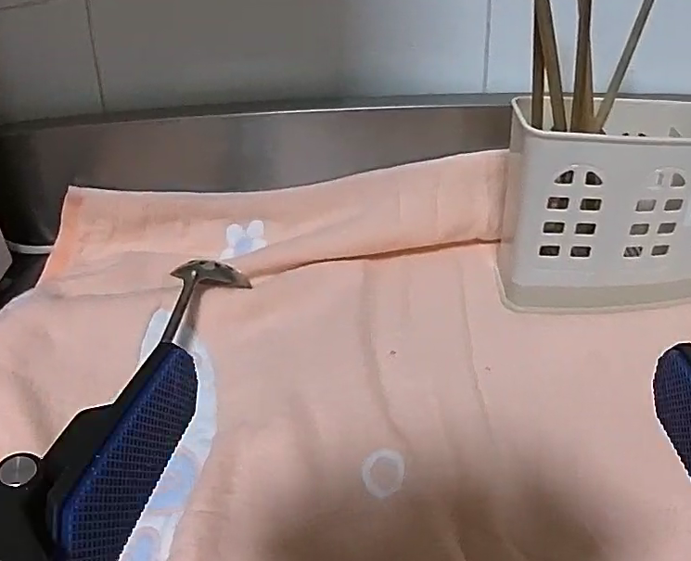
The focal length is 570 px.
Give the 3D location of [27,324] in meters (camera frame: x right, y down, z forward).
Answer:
(-0.219, 0.038, 0.350)

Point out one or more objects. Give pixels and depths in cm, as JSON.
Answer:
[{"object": "metal spoon", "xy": [210, 272], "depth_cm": 40.6}, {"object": "cream utensil holder", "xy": [629, 210], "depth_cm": 34.2}, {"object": "peach towel", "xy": [420, 376], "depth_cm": 36.0}]

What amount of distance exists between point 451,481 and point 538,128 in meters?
0.21

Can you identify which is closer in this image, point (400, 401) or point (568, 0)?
point (400, 401)

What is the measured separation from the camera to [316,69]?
0.43 meters

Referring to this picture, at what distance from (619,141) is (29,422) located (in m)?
0.40

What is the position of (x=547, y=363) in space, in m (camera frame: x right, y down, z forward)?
(0.132, 0.058, 0.361)

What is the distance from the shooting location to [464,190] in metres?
0.44

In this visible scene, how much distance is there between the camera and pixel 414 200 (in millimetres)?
443

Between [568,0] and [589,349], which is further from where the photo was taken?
[568,0]

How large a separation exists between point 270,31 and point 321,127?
0.285 ft

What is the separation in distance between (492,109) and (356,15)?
0.432 ft

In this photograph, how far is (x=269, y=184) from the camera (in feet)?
1.54

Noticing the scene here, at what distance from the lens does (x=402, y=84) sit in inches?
17.47

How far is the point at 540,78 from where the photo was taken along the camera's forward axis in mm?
298

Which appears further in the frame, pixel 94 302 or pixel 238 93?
pixel 238 93

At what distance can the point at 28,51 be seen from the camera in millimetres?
417

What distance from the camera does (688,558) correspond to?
23.5 centimetres
